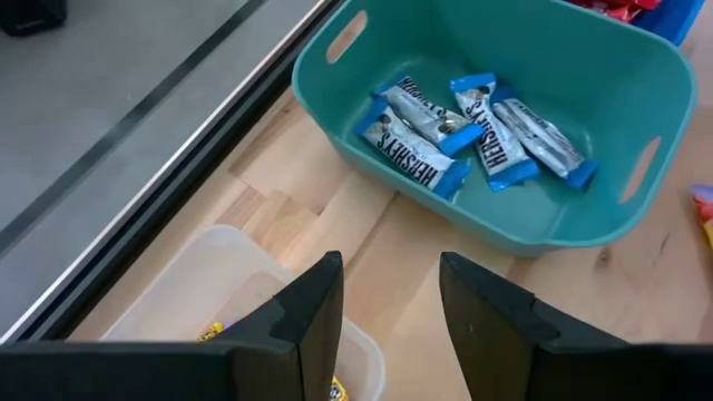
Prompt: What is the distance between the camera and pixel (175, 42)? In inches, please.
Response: 61.0 in

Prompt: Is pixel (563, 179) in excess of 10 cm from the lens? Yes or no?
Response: Yes

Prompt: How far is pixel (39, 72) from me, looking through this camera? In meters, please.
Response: 1.552 m

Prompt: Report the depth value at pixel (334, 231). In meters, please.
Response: 0.261 m

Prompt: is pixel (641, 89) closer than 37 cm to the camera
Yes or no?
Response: Yes

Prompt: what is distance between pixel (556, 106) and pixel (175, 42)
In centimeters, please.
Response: 171.0 cm

